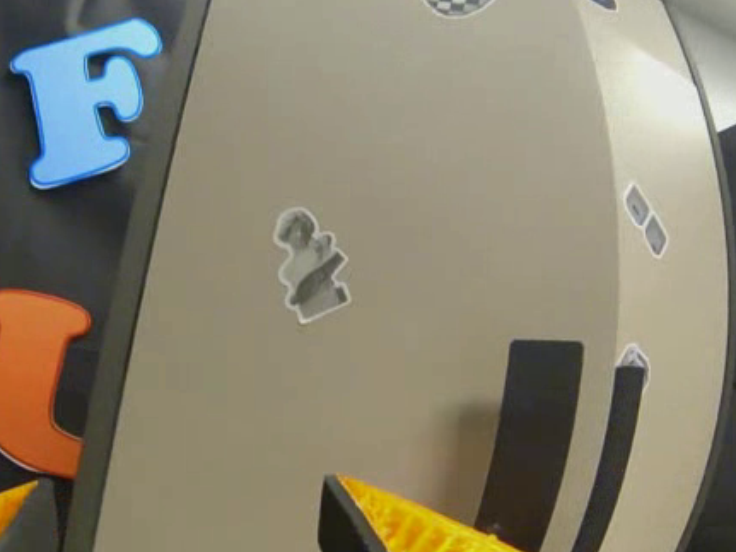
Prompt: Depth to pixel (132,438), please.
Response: Approximately 26.3 cm

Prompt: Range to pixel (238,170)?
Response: Approximately 29.4 cm

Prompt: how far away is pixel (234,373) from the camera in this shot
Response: Approximately 27.0 cm

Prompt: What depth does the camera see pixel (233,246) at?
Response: Approximately 28.5 cm

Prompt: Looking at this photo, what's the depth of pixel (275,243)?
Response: Approximately 28.2 cm

